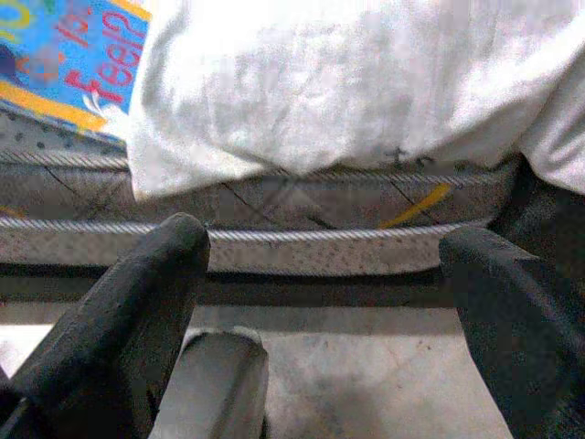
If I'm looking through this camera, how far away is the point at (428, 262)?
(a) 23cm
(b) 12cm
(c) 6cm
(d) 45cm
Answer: d
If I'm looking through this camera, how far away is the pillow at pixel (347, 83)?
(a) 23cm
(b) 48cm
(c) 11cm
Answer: a
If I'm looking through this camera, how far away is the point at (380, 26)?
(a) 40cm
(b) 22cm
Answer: b
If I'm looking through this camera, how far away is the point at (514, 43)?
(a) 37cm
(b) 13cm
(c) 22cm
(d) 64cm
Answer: c
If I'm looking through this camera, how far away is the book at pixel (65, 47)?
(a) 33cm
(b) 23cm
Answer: a
